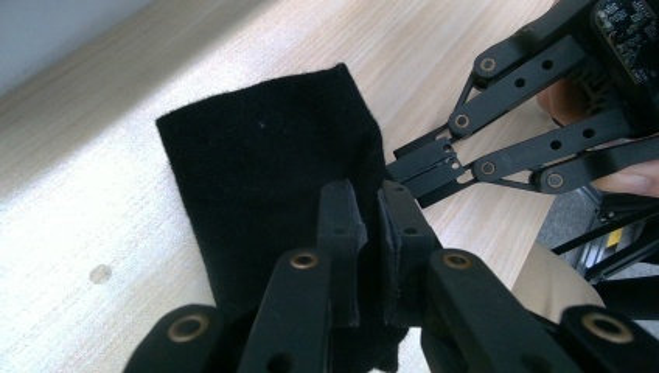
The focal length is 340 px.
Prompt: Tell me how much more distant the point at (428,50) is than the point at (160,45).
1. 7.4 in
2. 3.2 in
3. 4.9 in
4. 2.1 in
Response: 4.

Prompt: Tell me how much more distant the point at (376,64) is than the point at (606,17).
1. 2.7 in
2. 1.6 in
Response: 1.

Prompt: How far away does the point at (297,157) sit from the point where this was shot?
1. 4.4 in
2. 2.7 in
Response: 1.

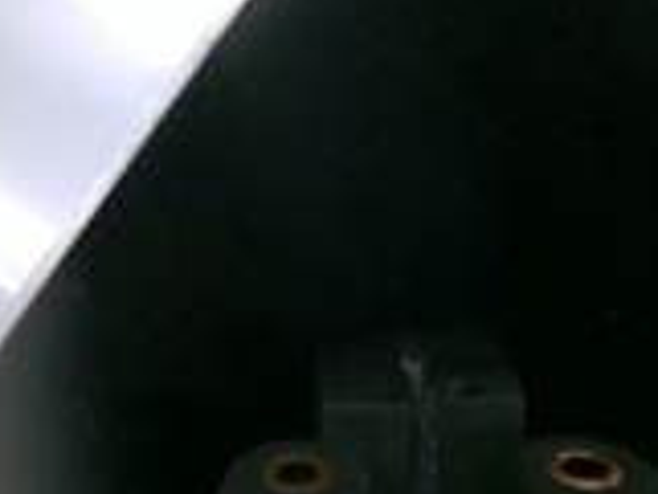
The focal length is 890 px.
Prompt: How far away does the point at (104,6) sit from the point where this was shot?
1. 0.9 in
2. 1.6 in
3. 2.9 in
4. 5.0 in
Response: 4.

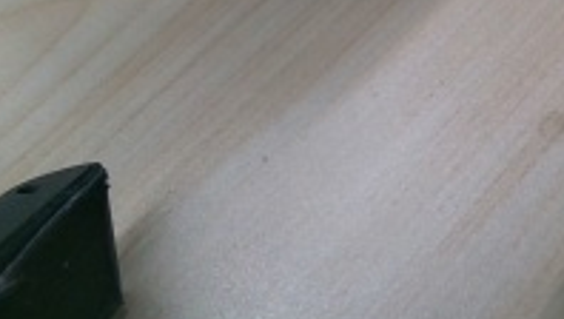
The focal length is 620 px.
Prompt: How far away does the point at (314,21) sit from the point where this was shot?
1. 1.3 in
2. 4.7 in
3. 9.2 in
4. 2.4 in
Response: 2.

